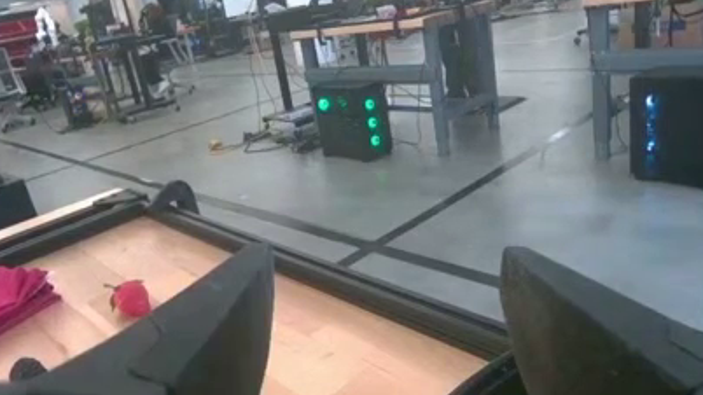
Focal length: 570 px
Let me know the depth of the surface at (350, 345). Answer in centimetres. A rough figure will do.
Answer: 44 centimetres
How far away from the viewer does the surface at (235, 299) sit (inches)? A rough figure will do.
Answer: 3 inches
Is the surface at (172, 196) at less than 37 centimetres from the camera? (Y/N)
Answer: N
